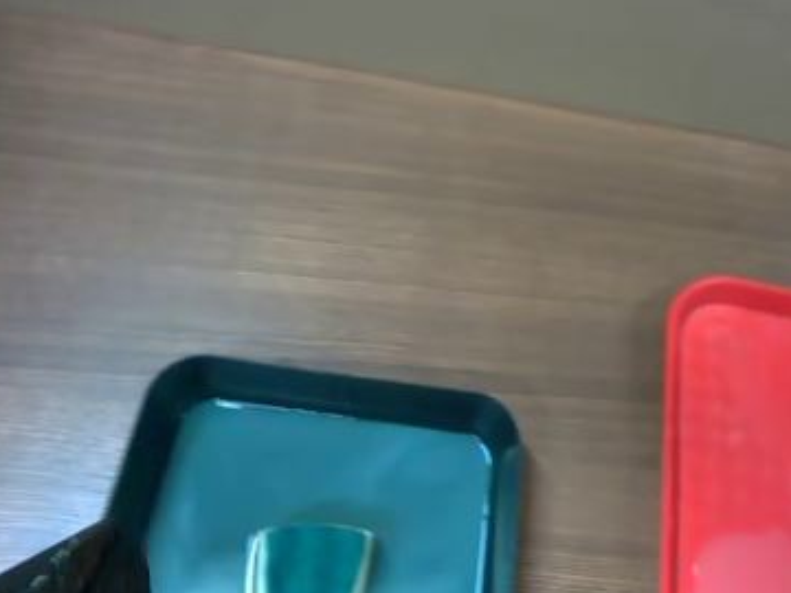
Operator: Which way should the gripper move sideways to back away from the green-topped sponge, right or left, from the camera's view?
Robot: right
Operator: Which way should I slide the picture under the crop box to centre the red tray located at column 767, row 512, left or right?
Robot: left
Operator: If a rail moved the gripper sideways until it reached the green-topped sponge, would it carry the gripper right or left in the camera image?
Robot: left
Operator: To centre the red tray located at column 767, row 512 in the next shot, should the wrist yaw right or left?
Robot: right
